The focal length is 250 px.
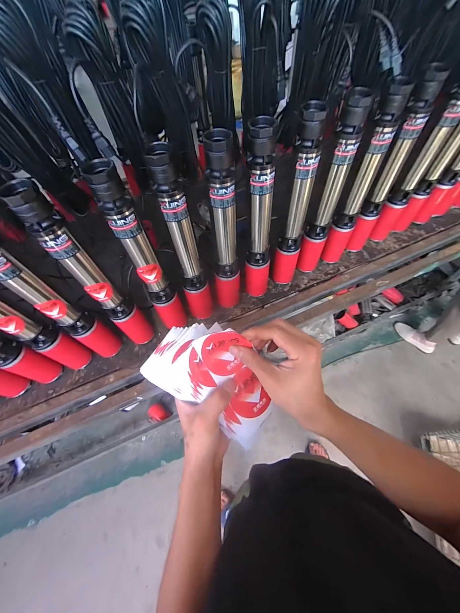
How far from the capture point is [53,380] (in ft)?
2.496

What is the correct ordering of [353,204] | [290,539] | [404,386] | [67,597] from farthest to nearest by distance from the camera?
[404,386] → [67,597] → [353,204] → [290,539]

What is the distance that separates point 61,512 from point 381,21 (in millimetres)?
2137

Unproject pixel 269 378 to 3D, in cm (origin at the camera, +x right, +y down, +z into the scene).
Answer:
(4.7, 8.5, 28.9)

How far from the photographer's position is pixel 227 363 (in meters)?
0.319

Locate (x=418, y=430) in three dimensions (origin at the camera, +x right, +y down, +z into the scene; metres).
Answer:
(1.087, 0.712, 1.417)

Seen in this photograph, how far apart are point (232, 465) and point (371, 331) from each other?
1.247m

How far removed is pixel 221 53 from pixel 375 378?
1650 millimetres

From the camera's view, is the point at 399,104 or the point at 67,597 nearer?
the point at 399,104

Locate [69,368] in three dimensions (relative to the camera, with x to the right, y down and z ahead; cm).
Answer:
(-50.3, 19.3, 76.9)

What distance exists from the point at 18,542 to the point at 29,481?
246mm

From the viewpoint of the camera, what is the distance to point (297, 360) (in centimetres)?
27.4

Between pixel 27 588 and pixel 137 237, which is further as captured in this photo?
pixel 27 588

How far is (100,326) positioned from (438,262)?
4.066ft

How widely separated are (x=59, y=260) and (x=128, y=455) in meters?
1.273

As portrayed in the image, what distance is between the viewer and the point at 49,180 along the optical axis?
1.821ft

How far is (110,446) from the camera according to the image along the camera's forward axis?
52.88 inches

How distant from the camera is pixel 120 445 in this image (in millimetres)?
1346

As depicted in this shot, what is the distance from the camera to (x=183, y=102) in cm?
53.4

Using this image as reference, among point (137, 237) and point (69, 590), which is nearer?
point (137, 237)

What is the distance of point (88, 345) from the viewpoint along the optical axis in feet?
2.401

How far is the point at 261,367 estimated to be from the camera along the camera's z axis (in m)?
0.295

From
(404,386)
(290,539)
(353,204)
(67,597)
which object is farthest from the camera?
(404,386)
